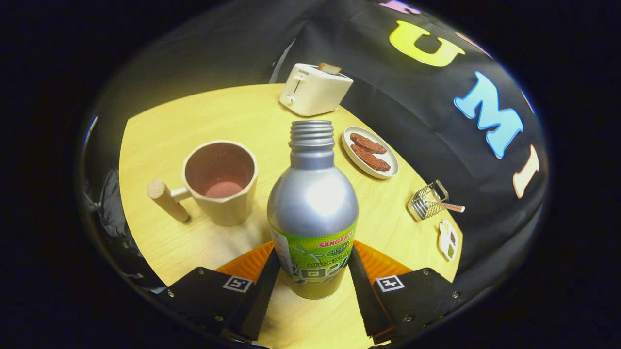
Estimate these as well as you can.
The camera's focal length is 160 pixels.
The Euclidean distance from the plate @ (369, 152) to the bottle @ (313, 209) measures 0.366 meters.
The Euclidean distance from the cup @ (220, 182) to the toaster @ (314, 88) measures 0.331 meters.
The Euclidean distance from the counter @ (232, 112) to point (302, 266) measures 0.448 meters.
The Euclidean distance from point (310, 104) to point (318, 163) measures 0.370 meters.
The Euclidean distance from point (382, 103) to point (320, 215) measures 0.654 meters.
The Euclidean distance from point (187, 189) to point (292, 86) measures 0.395 meters.
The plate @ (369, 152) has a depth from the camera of 0.400 meters.
